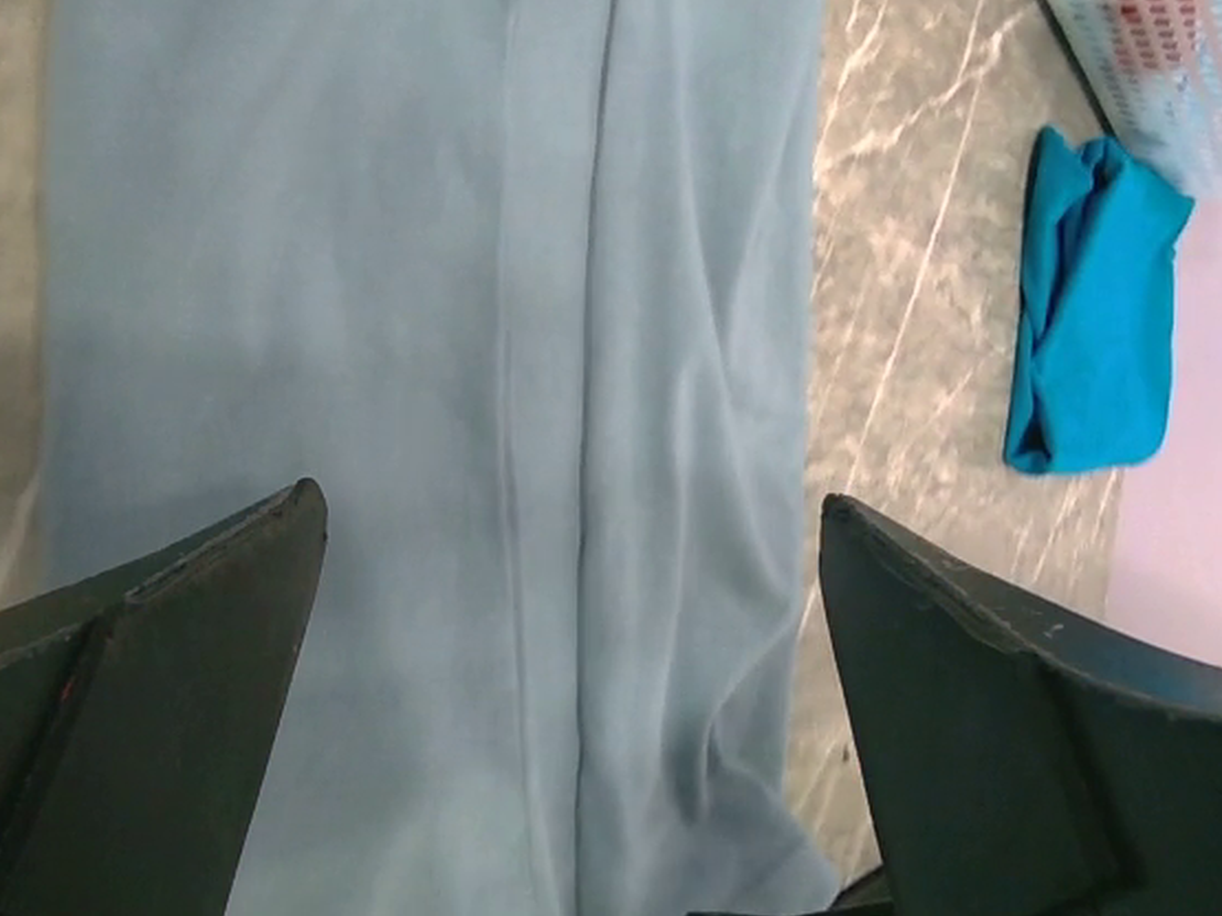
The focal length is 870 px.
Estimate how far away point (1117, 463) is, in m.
0.577
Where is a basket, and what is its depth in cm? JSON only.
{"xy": [1168, 27], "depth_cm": 43.2}
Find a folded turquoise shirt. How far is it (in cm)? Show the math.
Pixel: (1095, 302)
Endpoints: (1082, 473), (1115, 138)
Apparent size = √((1115 − 1082)² + (473 − 138)²) = 337 px
Actual size ≈ 20.1 cm
Depth = focal length × actual size ÷ apparent size = 870 × 20.1 ÷ 337 = 51.9 cm
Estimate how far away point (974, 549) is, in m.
0.494
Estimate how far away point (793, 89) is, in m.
0.295
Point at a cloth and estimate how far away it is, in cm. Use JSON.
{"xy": [454, 269], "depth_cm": 21.7}
